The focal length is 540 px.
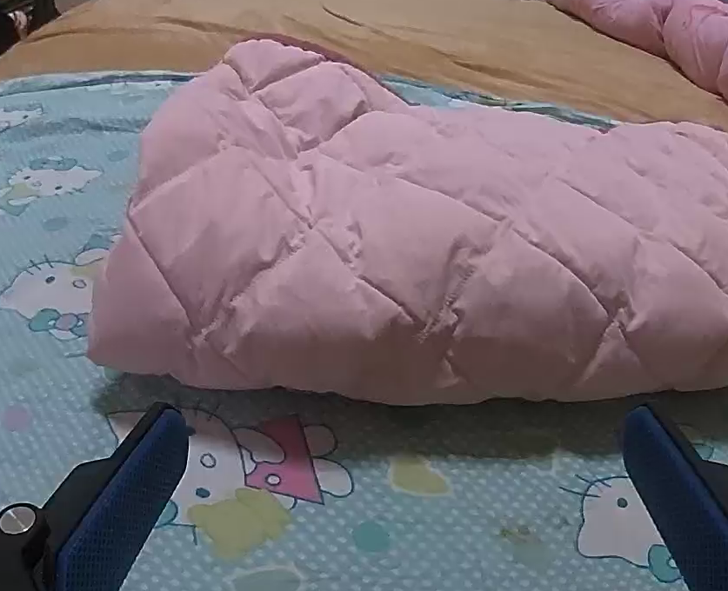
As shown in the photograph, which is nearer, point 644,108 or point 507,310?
point 507,310

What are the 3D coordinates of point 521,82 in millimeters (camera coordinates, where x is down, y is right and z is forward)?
(-332, 243, 760)

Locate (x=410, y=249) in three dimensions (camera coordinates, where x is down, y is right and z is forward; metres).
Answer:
(-0.021, 0.021, 0.244)

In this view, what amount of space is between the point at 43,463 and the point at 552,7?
6.169 ft

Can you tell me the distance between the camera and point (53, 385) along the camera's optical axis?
0.843 feet

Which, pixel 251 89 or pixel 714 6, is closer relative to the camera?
pixel 251 89

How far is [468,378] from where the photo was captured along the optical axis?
0.251 metres

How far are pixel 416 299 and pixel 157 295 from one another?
11.7cm

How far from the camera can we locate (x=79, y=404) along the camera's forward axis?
25.1cm

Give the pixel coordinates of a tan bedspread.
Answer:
[404,14]

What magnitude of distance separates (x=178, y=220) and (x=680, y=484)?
8.82 inches

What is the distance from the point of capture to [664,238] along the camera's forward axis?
272mm

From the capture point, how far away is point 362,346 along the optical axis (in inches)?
9.25

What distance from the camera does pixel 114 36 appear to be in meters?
0.764

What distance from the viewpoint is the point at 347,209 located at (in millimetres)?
265

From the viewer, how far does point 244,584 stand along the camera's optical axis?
7.95 inches

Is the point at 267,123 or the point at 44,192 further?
the point at 44,192

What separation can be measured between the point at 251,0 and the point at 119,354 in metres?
1.101
